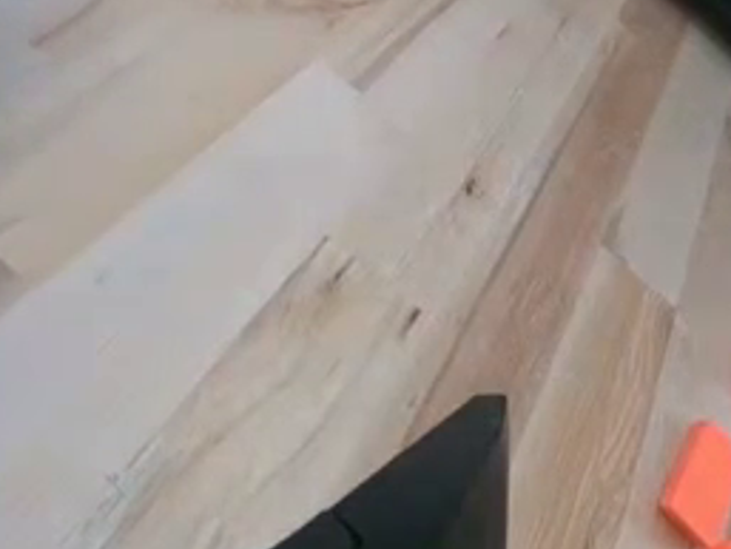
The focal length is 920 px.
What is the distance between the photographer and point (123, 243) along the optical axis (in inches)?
10.28

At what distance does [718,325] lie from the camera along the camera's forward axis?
38.6 cm

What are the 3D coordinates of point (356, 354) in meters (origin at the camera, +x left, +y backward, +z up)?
(0.001, -0.278, -0.023)

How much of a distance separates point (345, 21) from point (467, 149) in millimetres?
69

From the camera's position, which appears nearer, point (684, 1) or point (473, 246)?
point (473, 246)

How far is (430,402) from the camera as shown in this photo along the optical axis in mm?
281

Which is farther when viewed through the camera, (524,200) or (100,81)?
(524,200)

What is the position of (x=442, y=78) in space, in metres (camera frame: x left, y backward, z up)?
(-0.032, -0.382, 0.081)

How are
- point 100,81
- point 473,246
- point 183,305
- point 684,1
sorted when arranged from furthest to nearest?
point 684,1 → point 473,246 → point 100,81 → point 183,305

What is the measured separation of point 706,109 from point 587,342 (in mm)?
240

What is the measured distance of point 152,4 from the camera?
12.59 inches

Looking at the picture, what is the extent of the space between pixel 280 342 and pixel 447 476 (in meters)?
0.188

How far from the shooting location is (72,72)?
28.6 centimetres

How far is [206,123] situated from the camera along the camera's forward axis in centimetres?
30.2

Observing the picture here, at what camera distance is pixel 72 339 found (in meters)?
0.238

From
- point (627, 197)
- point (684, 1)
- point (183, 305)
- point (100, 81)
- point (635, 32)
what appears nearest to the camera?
point (183, 305)

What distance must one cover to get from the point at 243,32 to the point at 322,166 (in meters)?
0.059

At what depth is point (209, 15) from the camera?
0.331m

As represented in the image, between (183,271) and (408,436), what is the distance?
7.7cm

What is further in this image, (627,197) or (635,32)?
(635,32)

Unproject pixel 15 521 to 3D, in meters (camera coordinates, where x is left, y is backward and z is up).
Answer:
(0.070, -0.209, -0.051)

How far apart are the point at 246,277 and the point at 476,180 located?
0.384ft

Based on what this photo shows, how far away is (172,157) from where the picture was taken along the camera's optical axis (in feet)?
0.938
